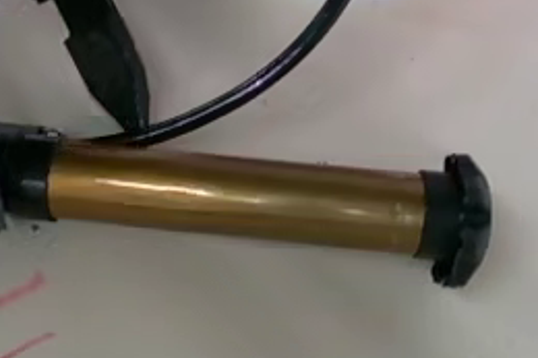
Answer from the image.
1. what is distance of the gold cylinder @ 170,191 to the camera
Approx. 0.279 meters.
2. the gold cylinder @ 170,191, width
Approx. 0.025 meters.
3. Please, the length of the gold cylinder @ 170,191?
Approx. 0.127 meters.
